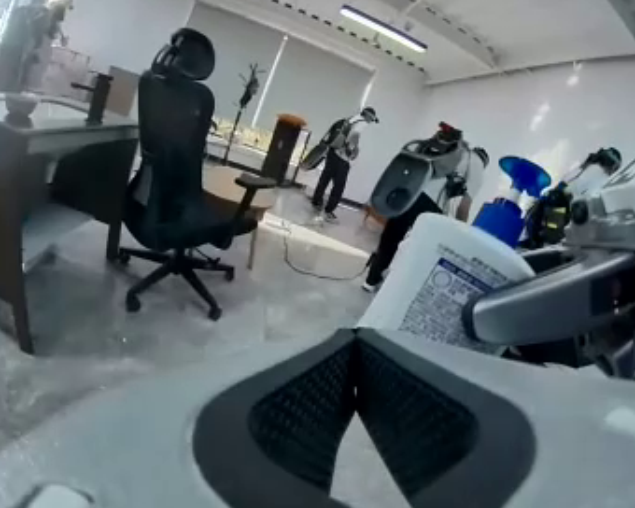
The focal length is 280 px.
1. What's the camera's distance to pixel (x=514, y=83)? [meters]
2.46 m
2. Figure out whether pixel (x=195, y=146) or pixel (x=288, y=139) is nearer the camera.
pixel (x=195, y=146)
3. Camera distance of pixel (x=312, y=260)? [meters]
2.42 m
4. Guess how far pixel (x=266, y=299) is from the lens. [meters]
1.69 m
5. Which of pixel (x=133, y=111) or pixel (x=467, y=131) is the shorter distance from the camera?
pixel (x=467, y=131)
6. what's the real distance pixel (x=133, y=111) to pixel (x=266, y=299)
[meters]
4.18 m
